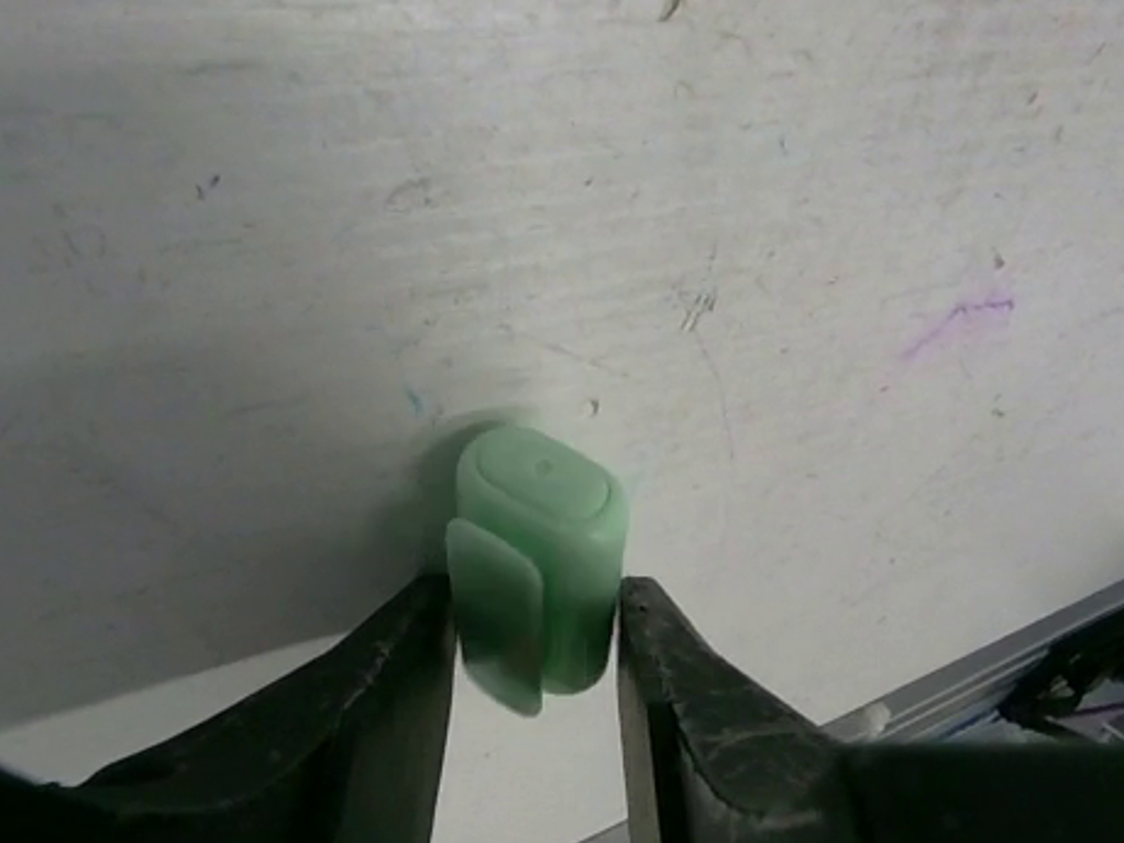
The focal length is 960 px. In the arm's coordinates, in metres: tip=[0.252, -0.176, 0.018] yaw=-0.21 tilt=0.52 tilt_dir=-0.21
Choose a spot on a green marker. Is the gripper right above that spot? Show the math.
Green marker: pixel (538, 529)
Going straight down, the gripper lands at: (531, 596)
Gap right in the picture ≈ -0.002 m
Gap up in the picture ≈ 0.029 m
Picture right, in the arm's axes = (cos(yaw), sin(yaw)) = (cos(-0.21), sin(-0.21)) = (0.978, -0.208)
Picture up, in the arm's axes = (-sin(yaw), cos(yaw)) = (0.208, 0.978)
Move = gap right * picture right + gap up * picture up = -0.002 * (0.978, -0.208) + 0.029 * (0.208, 0.978) = (0.004, 0.029) m
Goal = tip + move = (0.252, -0.176) + (0.004, 0.029) = (0.256, -0.147) m
Distance to move = sqrt(0.004^2 + 0.029^2) = 0.029 m
Lined up (within 0.02 m)? 0.029 >= 0.02, so no
